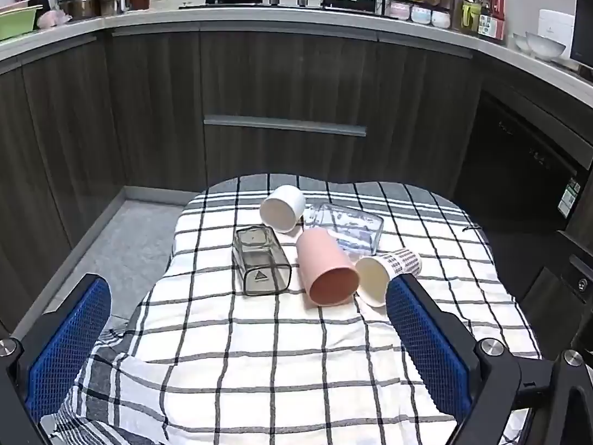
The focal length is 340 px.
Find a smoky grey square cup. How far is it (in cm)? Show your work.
Position in the image: (260, 261)
Edge pixels: (251, 226), (271, 294)
Size in the image = sqrt((271 - 251)**2 + (294 - 226)**2) = 71 px
Physical size ~ 10.8 cm
Distance from the camera = focal length * physical size / size in the image = 340 * 10.8 / 71 = 51.7 cm
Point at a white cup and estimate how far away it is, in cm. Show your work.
Position in the image: (282, 208)
Edge pixels: (269, 194), (299, 224)
Size in the image = sqrt((299 - 269)**2 + (224 - 194)**2) = 42 px
Physical size ~ 7.1 cm
Distance from the camera = focal length * physical size / size in the image = 340 * 7.1 / 42 = 57.5 cm
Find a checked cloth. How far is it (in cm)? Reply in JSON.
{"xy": [263, 373], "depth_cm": 34.9}
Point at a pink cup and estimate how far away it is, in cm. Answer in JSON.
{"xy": [326, 268], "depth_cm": 41.5}
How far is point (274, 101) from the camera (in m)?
1.155
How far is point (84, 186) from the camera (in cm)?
113.4
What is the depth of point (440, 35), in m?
0.908
